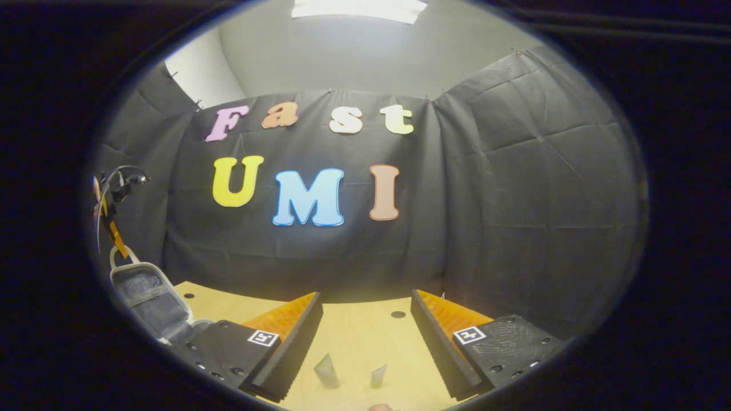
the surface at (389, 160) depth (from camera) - 83.9 centimetres
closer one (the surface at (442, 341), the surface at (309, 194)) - the surface at (442, 341)
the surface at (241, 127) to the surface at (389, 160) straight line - 79.0 centimetres
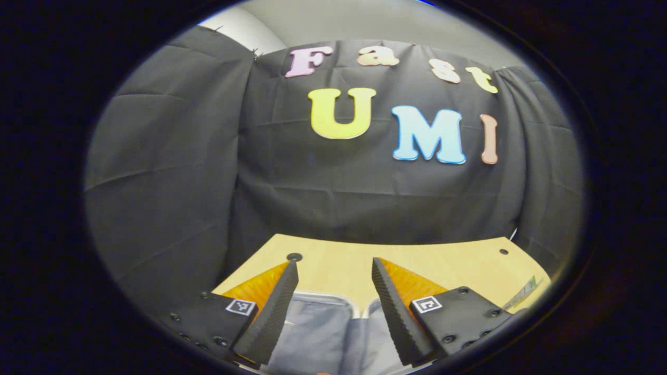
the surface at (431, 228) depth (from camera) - 80.4 centimetres
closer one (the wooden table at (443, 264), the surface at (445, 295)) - the surface at (445, 295)
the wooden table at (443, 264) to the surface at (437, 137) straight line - 72.3 centimetres
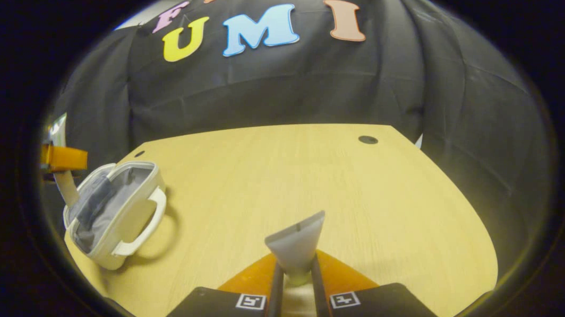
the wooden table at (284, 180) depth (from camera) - 30.9 centimetres
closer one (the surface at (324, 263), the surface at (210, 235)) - the surface at (324, 263)
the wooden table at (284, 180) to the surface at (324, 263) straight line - 21.2 centimetres
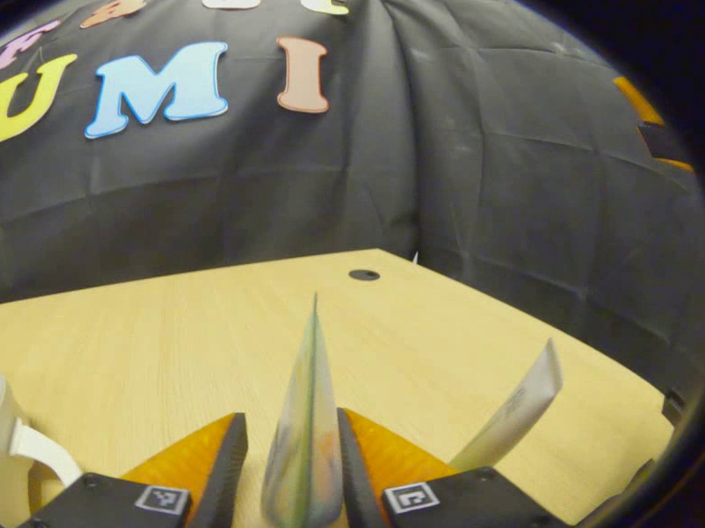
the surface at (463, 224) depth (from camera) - 82.6 centimetres
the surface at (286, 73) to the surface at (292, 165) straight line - 37.6 centimetres
